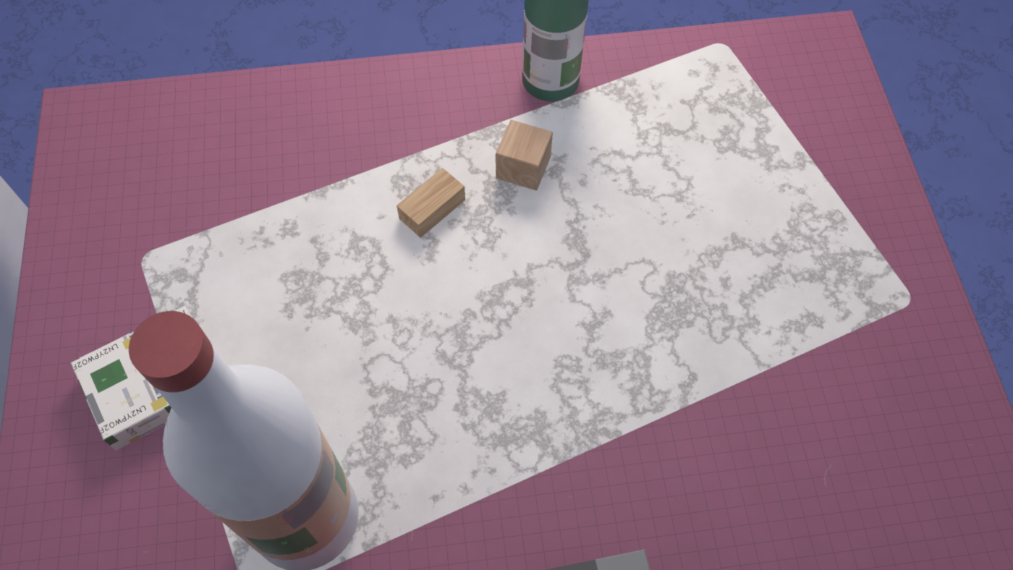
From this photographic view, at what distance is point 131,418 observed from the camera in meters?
0.65

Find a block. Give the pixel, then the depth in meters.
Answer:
[431, 202], 0.741 meters

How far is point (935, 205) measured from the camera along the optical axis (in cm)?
155.5

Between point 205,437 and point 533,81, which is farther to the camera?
point 533,81

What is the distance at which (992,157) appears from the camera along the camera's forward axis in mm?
1600

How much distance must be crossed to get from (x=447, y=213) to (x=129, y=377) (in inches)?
10.73

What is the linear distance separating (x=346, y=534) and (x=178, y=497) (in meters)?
0.13

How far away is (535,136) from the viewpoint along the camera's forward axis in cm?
75.2

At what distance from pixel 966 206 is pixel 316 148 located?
1209mm

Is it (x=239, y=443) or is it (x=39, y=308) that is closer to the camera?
(x=239, y=443)

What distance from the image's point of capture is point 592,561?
0.61 meters

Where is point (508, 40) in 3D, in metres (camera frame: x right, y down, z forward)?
(0.003, -0.455, 1.715)

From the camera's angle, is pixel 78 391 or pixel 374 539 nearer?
pixel 374 539

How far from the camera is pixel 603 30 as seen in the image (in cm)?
172.7

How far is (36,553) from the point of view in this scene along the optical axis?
63.5 cm

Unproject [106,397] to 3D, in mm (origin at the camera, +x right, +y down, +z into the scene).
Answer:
(-287, 80, 660)

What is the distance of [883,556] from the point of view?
63.7cm

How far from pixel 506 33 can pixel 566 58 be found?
99.6 centimetres
